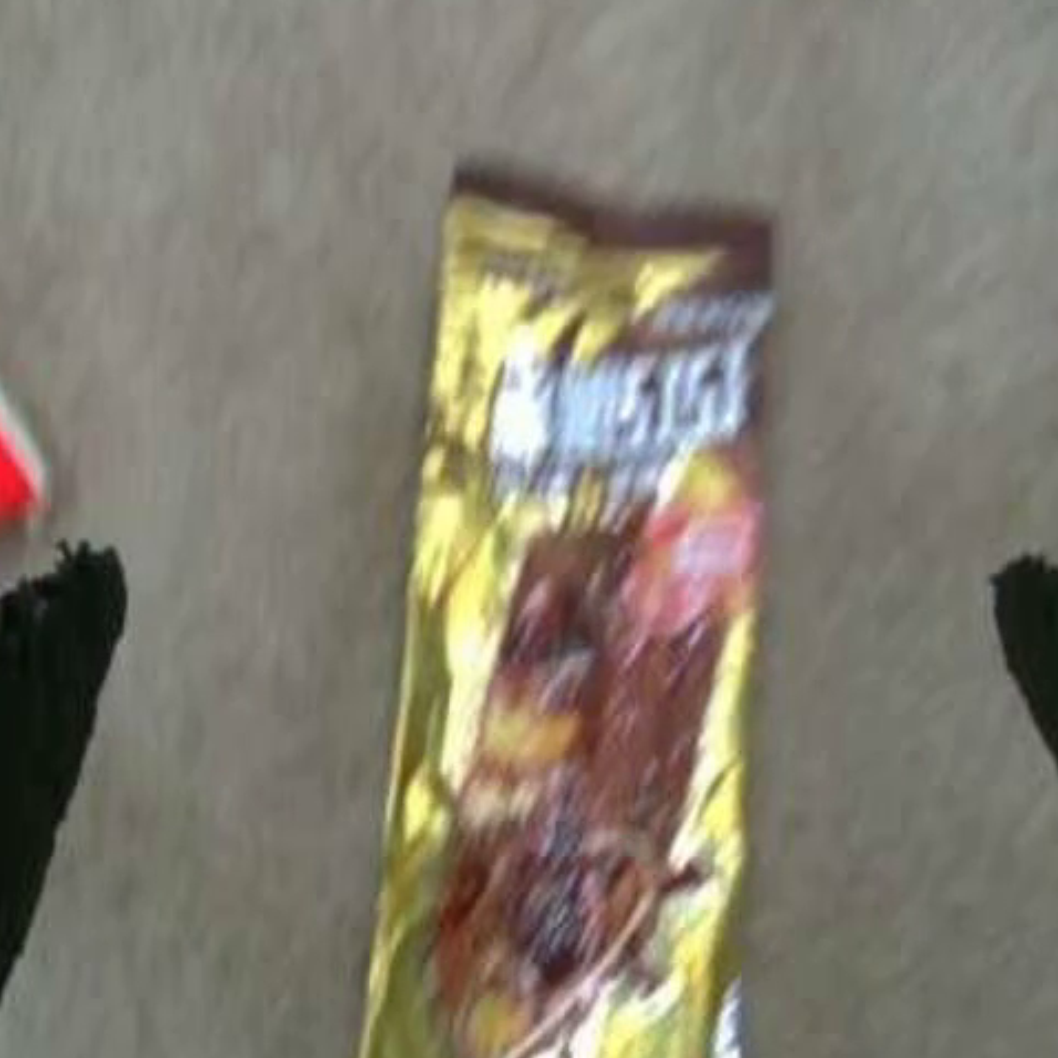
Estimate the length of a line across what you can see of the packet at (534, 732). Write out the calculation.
True span ≈ 7.3 cm
Edge pixels: (395, 726), (744, 742)
Apparent span = √((744 − 395)² + (742 − 726)²) = 349 px
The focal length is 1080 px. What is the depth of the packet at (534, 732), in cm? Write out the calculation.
Depth = focal length × true span ÷ apparent span = 1080 × 7.3 ÷ 349 = 22.6 cm
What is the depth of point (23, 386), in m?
0.26
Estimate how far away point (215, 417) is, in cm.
25.7
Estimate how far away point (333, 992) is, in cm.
22.6
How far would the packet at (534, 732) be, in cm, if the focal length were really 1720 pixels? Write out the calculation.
Depth = focal length × true span ÷ apparent span = 1720 × 7.3 ÷ 349 = 36.0 cm
